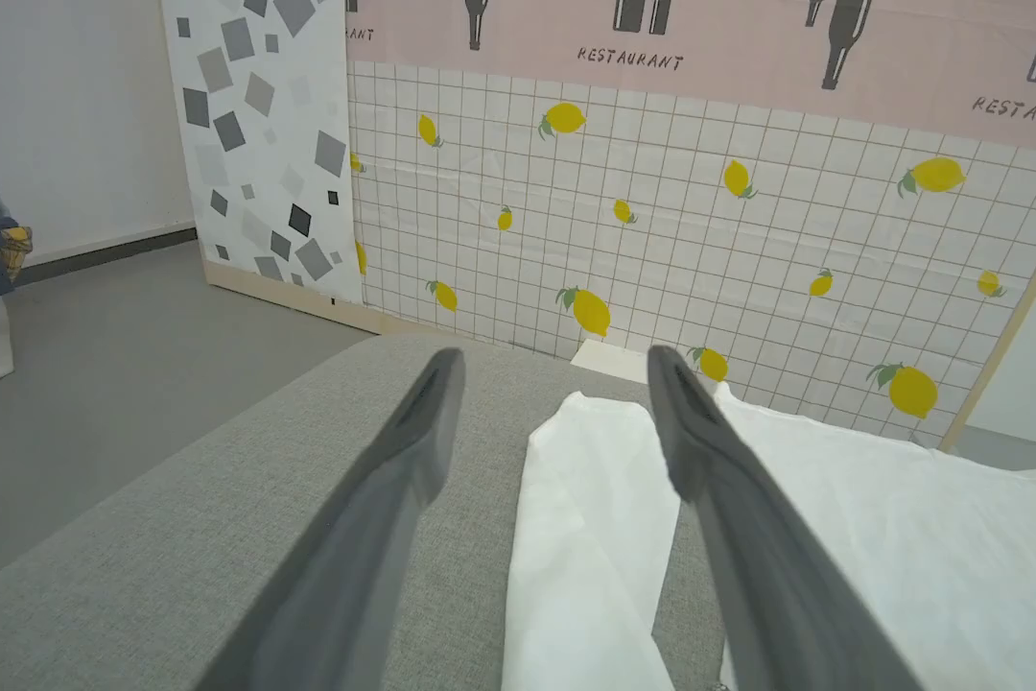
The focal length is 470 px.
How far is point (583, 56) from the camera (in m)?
0.81
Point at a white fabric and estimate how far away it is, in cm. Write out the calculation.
Location: (597, 500)
Opposite edges: (514, 540), (669, 546)
Size in the image = √((669 - 514)² + (546 - 540)²) = 155 px
Physical size ≈ 8.8 cm
Depth = focal length × physical size / size in the image = 470 × 8.8 / 155 = 26.7 cm
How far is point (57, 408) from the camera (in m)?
0.91
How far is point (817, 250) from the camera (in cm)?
79.3
